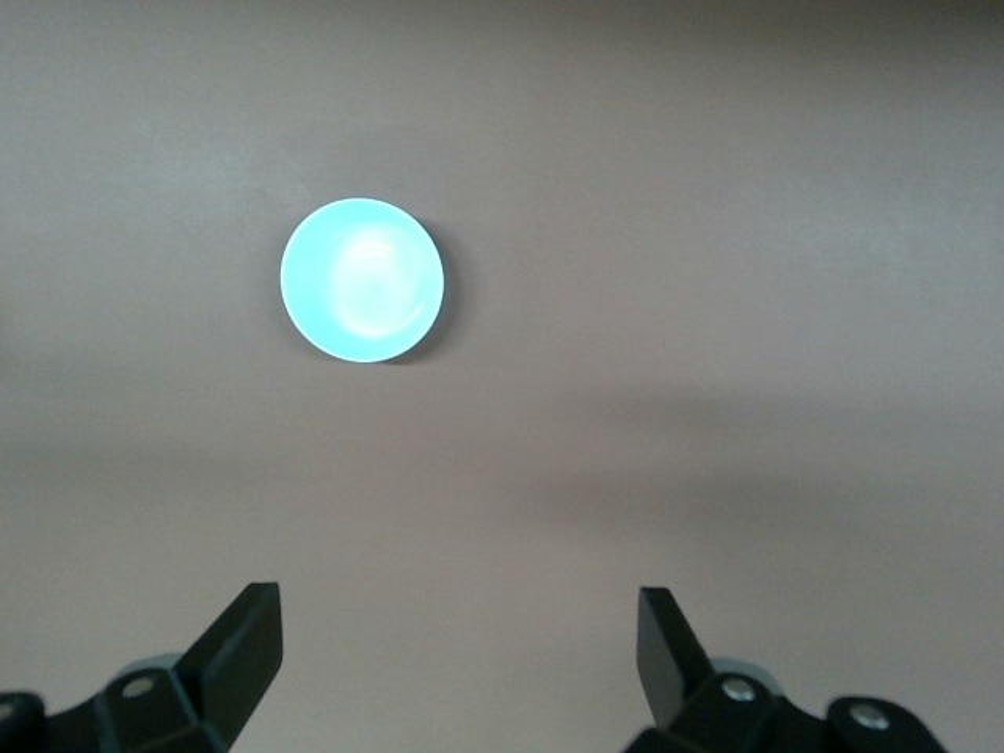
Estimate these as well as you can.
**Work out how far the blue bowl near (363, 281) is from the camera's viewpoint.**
Approximately 48.4 centimetres.

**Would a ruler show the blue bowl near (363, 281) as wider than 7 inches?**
nope

